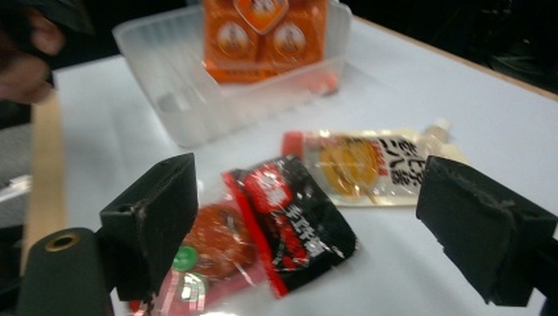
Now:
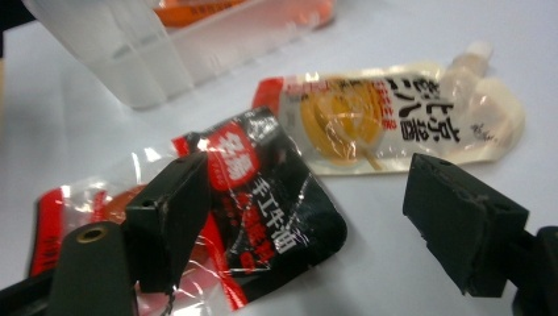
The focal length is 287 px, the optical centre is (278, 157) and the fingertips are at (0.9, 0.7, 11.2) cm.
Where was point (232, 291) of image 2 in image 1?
[276, 284]
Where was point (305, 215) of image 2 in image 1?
[329, 231]
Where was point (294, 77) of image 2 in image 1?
[310, 132]
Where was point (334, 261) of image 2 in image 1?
[347, 266]
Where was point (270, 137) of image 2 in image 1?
[299, 177]
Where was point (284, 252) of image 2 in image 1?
[316, 256]
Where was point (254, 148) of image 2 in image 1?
[287, 183]
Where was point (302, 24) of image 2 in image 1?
[314, 92]
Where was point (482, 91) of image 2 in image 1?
[445, 153]
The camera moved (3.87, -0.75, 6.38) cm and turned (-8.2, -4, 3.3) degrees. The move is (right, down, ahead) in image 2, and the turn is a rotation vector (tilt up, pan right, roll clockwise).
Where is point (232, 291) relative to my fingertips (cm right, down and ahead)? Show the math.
In image 1: (276, 284)
Lens distortion: small
With the camera's turn undone = (276, 284) rotated by (8.2, 4, -3.3) degrees = (302, 237)
Parallax in x = 302 - 232 = 70 px
Pixels from centre = 302 - 278 = 24 px
Depth = (focal length * move right - pixels from centre * move ahead) / parallax = (287 * 3.87 - 24 * 6.38) / 70 = (1110.69 - 153.12) / 70 = 957.57 / 70 = 13.7 cm
Right of the camera = (x - centre x) * depth / focal length = (232 - 278) * 13.7 / 287 = -2.2 cm
Down from the camera = (y - centre y) * depth / focal length = (291 - 157) * 13.7 / 287 = 6.4 cm
From the fingertips = (right, down, depth) - fingertips = (-2.2, 6.4, 13.7) - (0.9, 0.7, 11.2) = (-3.1, 5.7, 2.5) cm
Between the fingers? no
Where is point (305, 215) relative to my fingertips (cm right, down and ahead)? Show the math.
In image 1: (329, 231)
Lens distortion: small
With the camera's turn undone = (329, 231) rotated by (8.2, 4, -3.3) degrees = (351, 186)
Parallax in x = 351 - 305 = 46 px
Pixels from centre = 351 - 278 = 73 px
Depth = (focal length * move right - pixels from centre * move ahead) / parallax = (287 * 3.87 - 73 * 6.38) / 46 = (1110.69 - 465.74) / 46 = 644.95 / 46 = 14.0 cm
Right of the camera = (x - centre x) * depth / focal length = (305 - 278) * 14.0 / 287 = 1.3 cm
Down from the camera = (y - centre y) * depth / focal length = (215 - 157) * 14.0 / 287 = 2.8 cm
From the fingertips = (right, down, depth) - fingertips = (1.3, 2.8, 14.0) - (0.9, 0.7, 11.2) = (0.4, 2.1, 2.8) cm
Between the fingers? no
